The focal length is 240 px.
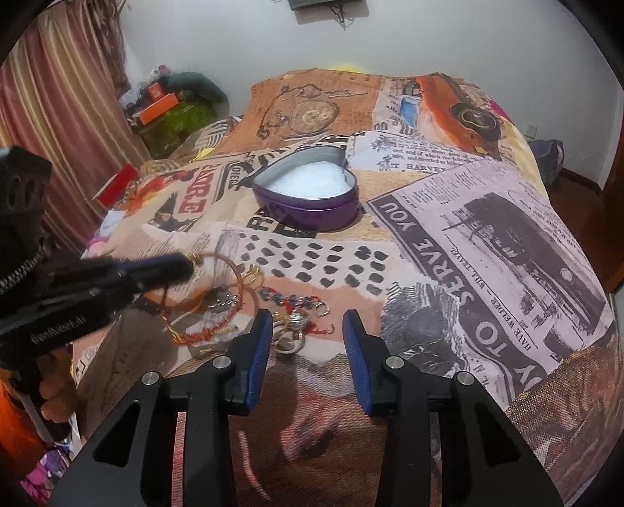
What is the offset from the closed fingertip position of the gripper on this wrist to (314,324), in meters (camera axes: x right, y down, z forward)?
(0.006, 0.005, 0.018)

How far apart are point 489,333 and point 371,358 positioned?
0.095 meters

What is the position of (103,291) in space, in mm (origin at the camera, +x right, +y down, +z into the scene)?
(-99, 17, 88)

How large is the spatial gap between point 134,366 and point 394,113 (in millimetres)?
621

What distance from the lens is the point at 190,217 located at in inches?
11.58

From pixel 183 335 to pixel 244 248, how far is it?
0.090 meters

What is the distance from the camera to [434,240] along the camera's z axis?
0.558 ft

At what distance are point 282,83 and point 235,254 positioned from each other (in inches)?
24.95

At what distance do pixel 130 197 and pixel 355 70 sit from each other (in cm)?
134.8

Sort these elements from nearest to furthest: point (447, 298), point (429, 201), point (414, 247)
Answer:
point (447, 298)
point (414, 247)
point (429, 201)

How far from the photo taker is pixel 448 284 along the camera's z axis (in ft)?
0.466

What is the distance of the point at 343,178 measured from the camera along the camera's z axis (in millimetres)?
217

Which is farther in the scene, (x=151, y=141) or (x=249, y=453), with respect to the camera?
(x=151, y=141)

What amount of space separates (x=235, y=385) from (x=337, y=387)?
2.36 inches

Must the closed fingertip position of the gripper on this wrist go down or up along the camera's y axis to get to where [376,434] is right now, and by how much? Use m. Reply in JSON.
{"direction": "down", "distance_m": 0.042}

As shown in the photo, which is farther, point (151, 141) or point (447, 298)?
point (151, 141)

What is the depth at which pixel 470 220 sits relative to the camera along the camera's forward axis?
174 mm

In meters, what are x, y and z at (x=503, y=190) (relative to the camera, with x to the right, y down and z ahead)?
(0.215, -0.073, 0.186)

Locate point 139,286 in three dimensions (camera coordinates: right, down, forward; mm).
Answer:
(-95, 16, 115)

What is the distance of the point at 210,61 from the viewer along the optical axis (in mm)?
1178

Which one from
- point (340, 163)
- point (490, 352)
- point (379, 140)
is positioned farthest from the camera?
point (379, 140)

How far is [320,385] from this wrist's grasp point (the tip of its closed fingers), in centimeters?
3.5

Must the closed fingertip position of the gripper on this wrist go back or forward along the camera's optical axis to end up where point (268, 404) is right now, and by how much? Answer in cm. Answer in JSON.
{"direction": "back", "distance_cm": 2.5}

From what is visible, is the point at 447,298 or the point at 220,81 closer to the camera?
the point at 447,298

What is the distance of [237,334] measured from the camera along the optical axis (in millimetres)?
141

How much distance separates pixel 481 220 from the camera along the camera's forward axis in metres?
0.170

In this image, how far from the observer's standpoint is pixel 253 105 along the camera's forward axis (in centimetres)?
62.4
